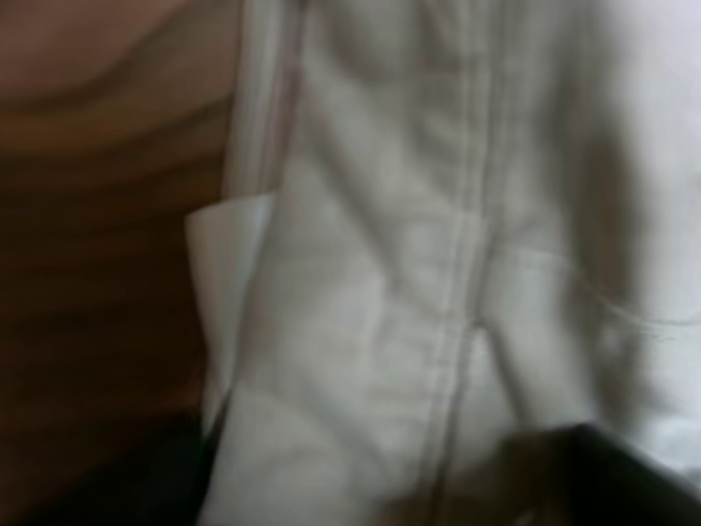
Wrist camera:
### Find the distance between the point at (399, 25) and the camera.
9.4 centimetres

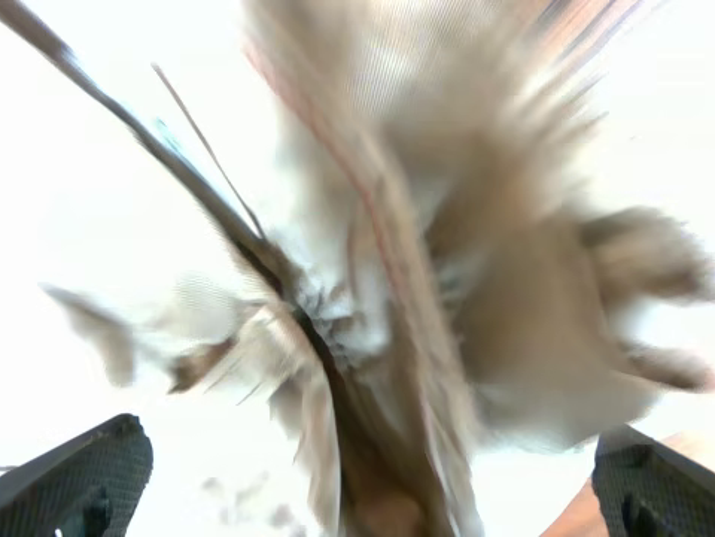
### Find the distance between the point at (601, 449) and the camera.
9.3 centimetres

